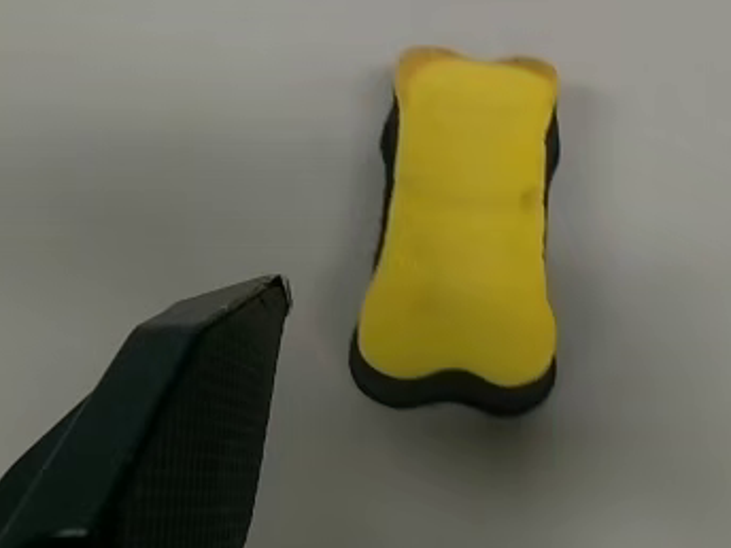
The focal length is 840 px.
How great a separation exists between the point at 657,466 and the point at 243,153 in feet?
0.36

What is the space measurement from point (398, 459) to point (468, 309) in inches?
1.22

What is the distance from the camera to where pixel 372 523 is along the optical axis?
0.15 metres

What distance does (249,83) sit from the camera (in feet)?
0.65

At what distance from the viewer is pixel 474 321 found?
0.500ft

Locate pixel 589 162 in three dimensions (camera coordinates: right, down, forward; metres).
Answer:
(0.051, -0.026, 0.187)

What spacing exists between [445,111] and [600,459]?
2.98 inches

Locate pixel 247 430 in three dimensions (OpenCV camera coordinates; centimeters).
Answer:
(-1.2, 1.7, 9.2)

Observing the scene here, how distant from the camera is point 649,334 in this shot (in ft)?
0.55

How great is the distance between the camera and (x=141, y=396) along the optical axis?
0.07 meters

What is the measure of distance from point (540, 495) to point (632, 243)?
5.9 cm

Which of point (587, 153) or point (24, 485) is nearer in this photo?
point (24, 485)

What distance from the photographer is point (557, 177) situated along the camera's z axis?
18.5 centimetres

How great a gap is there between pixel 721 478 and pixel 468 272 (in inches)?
2.42

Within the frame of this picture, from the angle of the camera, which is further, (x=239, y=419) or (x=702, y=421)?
(x=702, y=421)

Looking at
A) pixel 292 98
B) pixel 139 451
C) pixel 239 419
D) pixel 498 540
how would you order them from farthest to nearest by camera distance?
pixel 292 98 → pixel 498 540 → pixel 239 419 → pixel 139 451

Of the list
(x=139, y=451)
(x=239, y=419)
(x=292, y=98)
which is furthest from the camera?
(x=292, y=98)

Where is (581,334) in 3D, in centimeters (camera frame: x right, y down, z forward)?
(4.4, 1.2, 16.9)

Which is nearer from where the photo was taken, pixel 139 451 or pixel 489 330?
pixel 139 451

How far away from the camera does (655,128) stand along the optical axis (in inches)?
7.49

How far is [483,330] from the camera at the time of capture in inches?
5.99

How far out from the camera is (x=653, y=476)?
15.5 cm

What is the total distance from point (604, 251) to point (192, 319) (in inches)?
4.55
